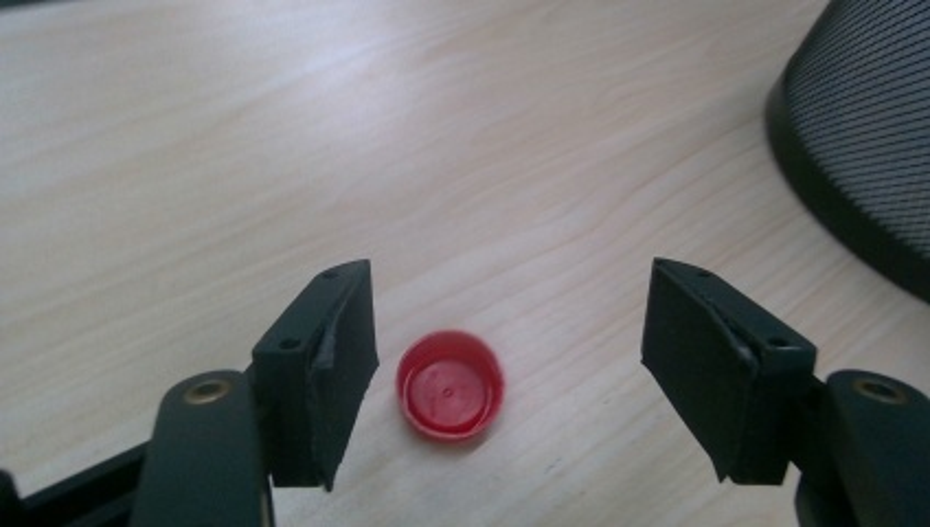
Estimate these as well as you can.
What's the minimum gripper opening that fits around the red cap? [mm] Format: JSON
=> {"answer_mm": 32}
What depth does the camera see the red cap at? [mm] Format: JSON
=> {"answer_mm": 150}
